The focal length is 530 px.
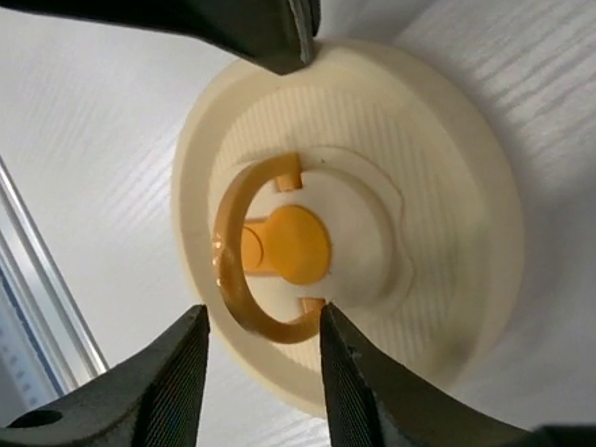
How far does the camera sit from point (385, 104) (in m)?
0.137

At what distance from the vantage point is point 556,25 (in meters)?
0.121

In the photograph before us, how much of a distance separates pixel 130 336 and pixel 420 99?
0.200 metres

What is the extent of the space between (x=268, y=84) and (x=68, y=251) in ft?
0.598

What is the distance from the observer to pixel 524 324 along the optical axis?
0.466 feet

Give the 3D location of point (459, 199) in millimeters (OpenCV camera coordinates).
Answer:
(38, -6, 129)

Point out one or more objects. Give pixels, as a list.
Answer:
- orange ring handle (240, 271)

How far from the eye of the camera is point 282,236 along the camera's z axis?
0.161m

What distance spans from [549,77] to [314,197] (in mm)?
65

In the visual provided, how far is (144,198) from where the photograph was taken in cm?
23.1

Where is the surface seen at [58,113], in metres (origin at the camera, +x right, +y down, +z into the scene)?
(-0.118, -0.055, 0.257)

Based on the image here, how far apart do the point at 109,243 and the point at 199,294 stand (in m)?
0.088

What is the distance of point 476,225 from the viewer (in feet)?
0.419

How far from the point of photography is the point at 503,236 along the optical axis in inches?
5.07

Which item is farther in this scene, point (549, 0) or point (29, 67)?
point (29, 67)

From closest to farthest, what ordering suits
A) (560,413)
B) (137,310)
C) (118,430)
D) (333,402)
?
(118,430)
(333,402)
(560,413)
(137,310)

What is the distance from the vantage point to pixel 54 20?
0.786ft

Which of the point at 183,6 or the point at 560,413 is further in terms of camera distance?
the point at 560,413
